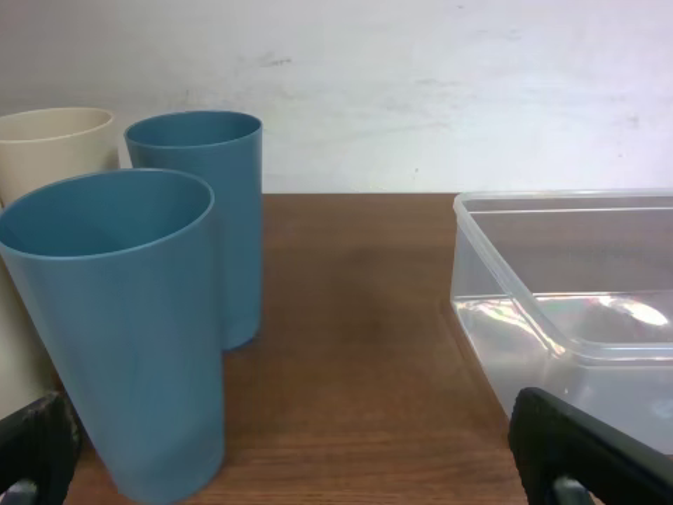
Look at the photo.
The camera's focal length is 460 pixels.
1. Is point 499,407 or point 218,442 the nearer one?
point 218,442
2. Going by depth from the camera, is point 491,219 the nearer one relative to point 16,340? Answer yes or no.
no
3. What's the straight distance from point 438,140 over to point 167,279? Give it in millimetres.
508
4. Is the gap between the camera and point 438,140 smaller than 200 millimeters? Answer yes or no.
no
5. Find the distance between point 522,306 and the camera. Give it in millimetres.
260
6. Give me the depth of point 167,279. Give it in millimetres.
174
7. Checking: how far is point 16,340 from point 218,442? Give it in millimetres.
123
